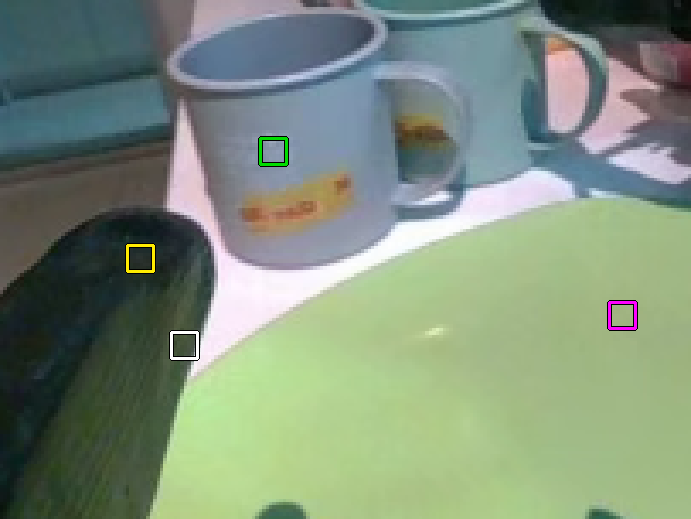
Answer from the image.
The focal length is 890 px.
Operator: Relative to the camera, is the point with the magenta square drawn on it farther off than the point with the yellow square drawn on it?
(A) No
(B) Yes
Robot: (B)
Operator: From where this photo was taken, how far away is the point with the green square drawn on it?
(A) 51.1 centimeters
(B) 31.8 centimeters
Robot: (B)
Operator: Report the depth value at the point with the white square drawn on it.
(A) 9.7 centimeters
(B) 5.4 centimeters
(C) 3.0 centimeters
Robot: (A)
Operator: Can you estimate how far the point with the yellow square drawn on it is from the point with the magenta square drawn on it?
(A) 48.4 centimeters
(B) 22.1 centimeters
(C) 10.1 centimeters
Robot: (B)
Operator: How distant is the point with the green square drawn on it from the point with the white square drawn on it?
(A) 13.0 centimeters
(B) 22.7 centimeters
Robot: (B)
